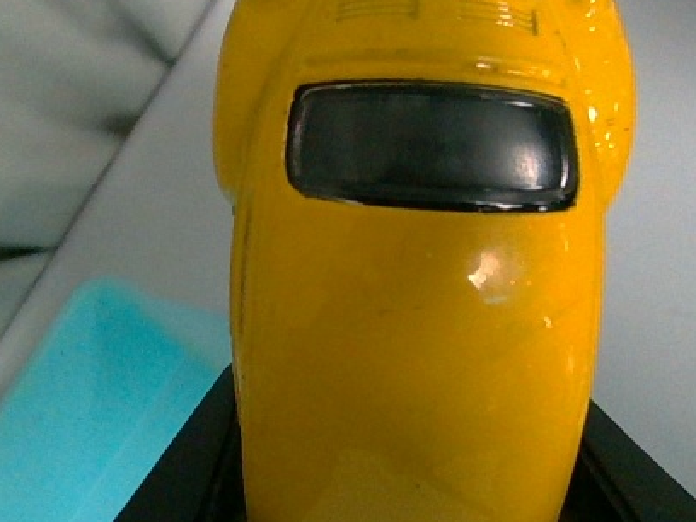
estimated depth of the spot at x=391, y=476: 2.7 inches
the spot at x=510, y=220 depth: 2.5 inches
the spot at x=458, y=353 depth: 2.6 inches
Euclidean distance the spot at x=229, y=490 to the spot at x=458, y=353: 1.2 inches
